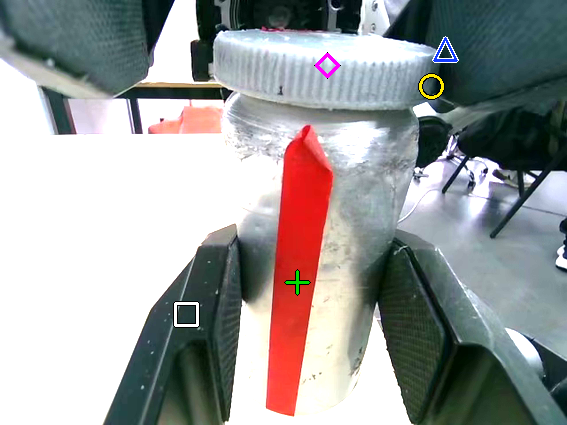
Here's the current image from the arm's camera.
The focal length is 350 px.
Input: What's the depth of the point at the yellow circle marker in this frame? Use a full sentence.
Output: Measured from the camera, the point at the yellow circle marker is 0.071 metres away.
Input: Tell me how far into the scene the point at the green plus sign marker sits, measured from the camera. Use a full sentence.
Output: The estimated depth of the point at the green plus sign marker from the camera is 0.077 metres.
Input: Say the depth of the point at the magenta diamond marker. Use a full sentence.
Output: The z-distance from the camera to the point at the magenta diamond marker is 0.058 metres.
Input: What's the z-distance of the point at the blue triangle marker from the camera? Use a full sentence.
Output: The point at the blue triangle marker sits 0.062 metres from the camera.
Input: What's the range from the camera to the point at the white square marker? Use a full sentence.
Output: The camera is separated from the point at the white square marker by 0.063 metres.
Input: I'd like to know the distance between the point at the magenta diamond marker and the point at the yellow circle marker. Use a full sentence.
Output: A string stretched from the point at the magenta diamond marker to the point at the yellow circle marker would measure 0.027 metres.
